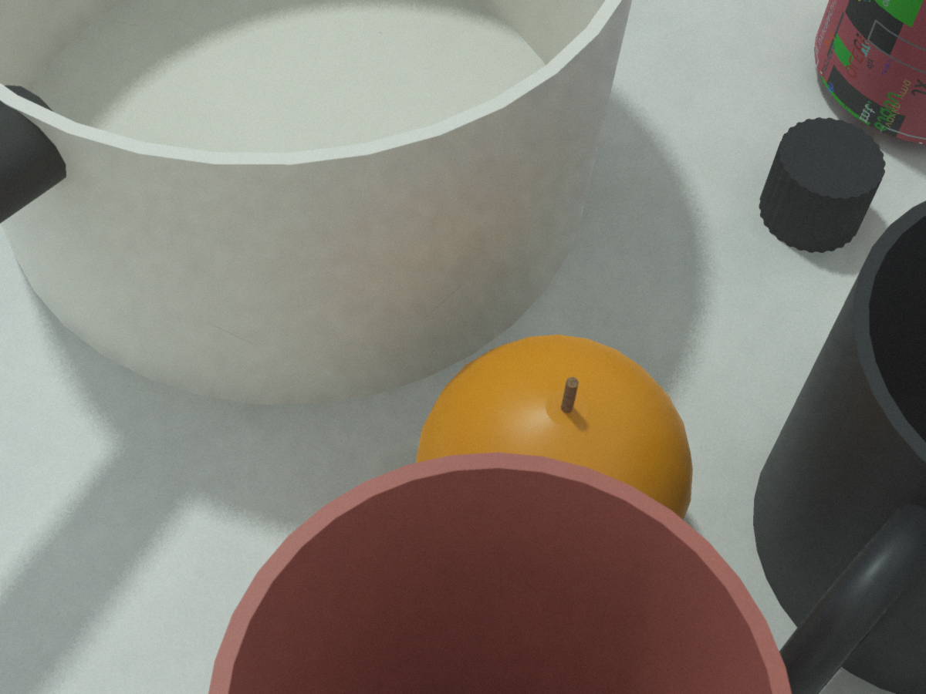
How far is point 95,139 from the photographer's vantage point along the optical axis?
258mm

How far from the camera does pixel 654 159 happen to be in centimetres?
38.7

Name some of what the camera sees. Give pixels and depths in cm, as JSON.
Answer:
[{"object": "cap", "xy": [821, 184], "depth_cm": 35.4}]

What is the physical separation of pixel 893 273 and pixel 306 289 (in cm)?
12.6

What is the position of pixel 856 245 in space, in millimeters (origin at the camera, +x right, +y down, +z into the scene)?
(110, -28, 373)

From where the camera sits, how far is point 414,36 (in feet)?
1.327

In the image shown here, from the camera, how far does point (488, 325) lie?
342mm

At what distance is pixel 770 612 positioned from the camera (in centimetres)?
31.3

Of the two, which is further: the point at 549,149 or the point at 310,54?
the point at 310,54

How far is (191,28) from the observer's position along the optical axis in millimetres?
402

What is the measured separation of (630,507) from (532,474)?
0.017 meters

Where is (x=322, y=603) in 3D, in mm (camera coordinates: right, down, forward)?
(-24, 44, 232)

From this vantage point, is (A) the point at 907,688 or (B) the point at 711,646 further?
(A) the point at 907,688

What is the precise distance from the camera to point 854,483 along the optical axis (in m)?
0.263

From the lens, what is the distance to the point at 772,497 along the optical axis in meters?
0.308

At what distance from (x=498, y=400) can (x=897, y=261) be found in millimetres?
88

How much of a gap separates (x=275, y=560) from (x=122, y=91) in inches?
8.44

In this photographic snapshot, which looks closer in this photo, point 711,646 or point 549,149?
point 711,646
